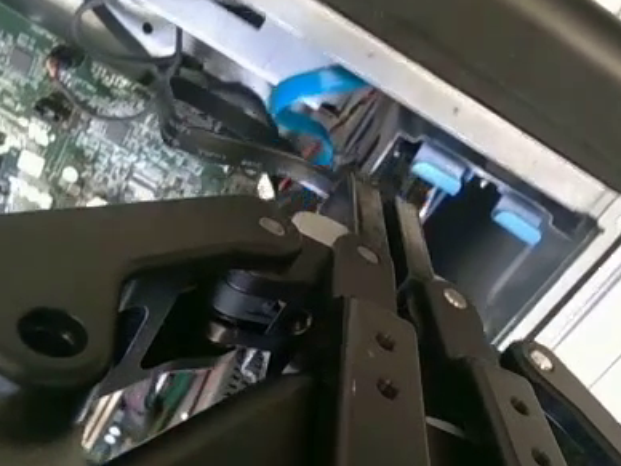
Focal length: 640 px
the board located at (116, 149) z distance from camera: 357 mm
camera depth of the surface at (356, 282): 114 mm
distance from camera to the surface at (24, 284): 77 mm
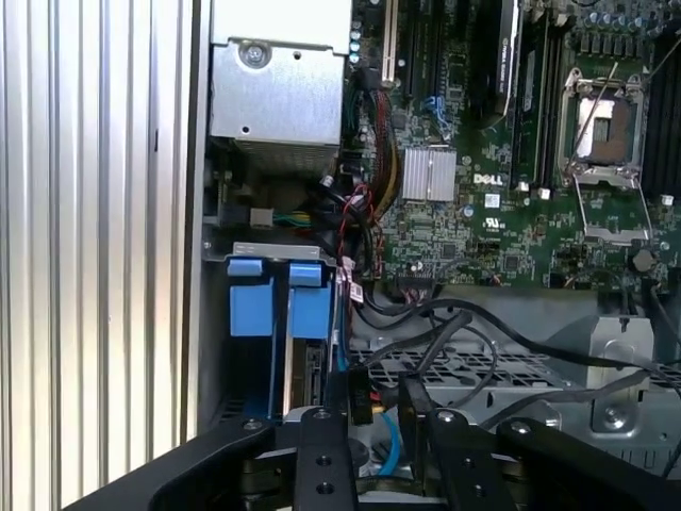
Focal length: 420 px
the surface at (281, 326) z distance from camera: 232 mm
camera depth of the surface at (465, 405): 293 mm
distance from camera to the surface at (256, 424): 111 mm
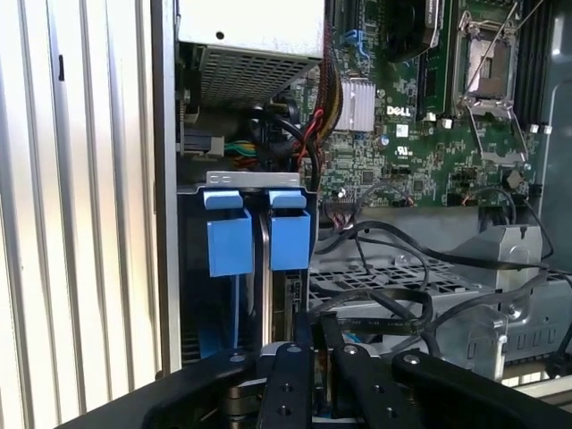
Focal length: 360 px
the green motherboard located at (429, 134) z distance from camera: 349 mm
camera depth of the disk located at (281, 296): 179 mm
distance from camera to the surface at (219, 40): 143 mm
